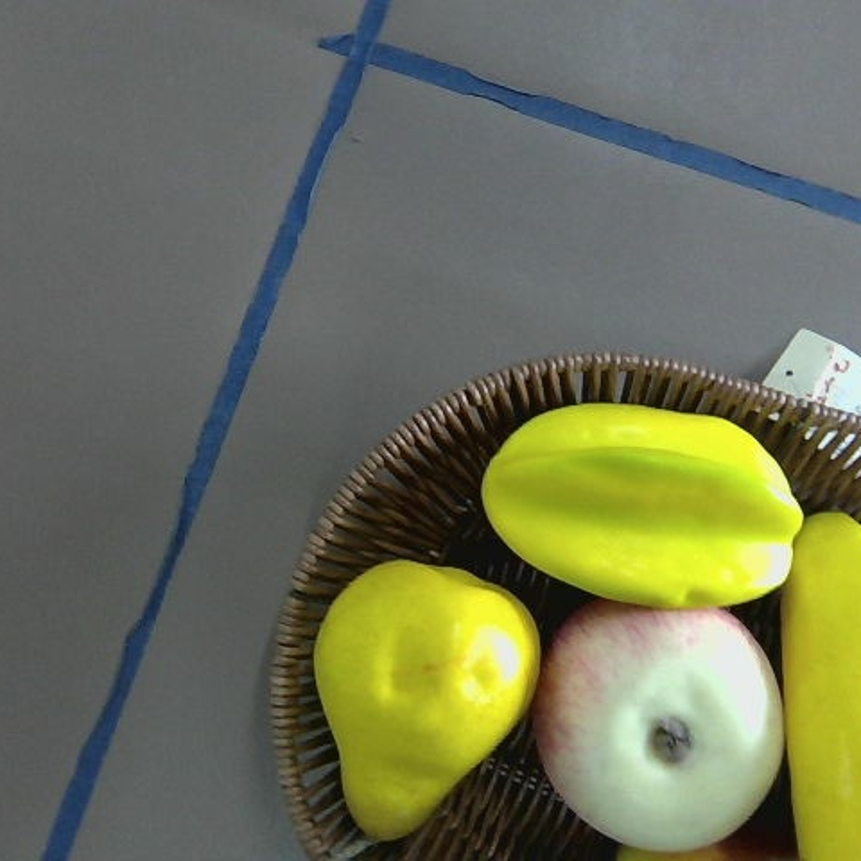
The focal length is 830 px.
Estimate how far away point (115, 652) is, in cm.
32.9
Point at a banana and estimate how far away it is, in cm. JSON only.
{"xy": [858, 718], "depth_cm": 23.7}
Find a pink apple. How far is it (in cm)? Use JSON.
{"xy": [659, 718], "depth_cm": 24.3}
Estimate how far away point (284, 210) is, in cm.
34.0
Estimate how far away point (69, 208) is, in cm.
34.3
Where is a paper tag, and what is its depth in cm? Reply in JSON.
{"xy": [818, 368], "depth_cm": 32.3}
